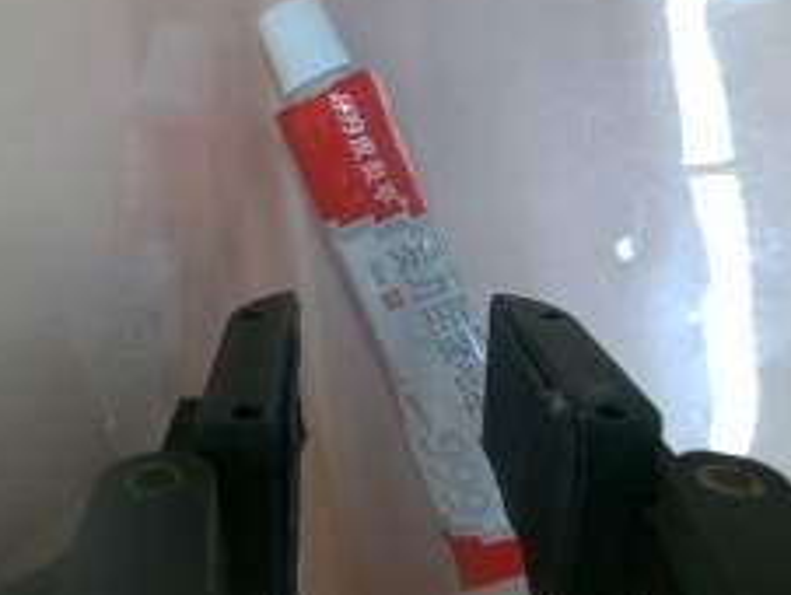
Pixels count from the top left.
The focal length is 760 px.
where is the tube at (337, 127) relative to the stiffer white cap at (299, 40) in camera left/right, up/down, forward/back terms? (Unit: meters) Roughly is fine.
0.01 m right, 0.02 m down, 0.00 m back

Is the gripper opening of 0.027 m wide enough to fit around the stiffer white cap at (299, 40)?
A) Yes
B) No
A) Yes

